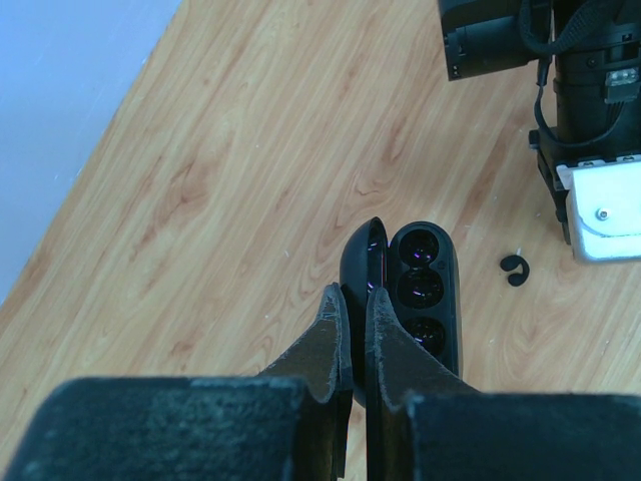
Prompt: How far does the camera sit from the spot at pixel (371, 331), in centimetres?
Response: 10.1cm.

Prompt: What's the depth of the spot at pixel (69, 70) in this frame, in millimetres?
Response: 495mm.

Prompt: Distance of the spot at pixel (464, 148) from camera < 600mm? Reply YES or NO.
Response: YES.

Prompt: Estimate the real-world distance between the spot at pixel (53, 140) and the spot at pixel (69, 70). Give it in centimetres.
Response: 7.9cm.

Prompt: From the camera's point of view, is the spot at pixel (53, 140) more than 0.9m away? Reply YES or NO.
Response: NO.

